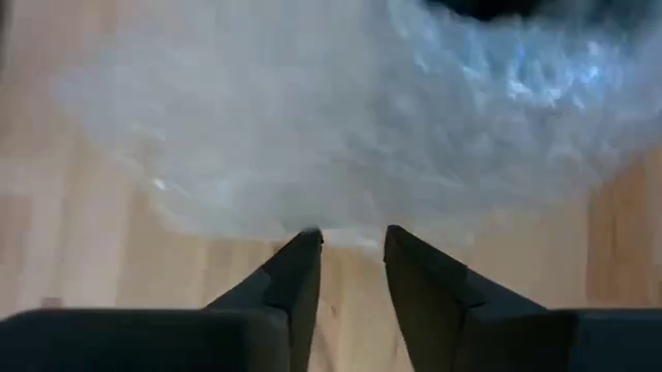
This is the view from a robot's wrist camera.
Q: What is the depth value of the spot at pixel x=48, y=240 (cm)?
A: 19.4 centimetres
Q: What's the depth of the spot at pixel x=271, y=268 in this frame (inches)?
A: 2.9 inches
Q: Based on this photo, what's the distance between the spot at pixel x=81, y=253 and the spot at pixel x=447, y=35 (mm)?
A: 245 millimetres
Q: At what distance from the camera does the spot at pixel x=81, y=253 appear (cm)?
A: 19.2 centimetres
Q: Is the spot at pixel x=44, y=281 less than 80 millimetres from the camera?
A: nope
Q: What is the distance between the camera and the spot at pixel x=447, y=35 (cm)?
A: 18.8 centimetres
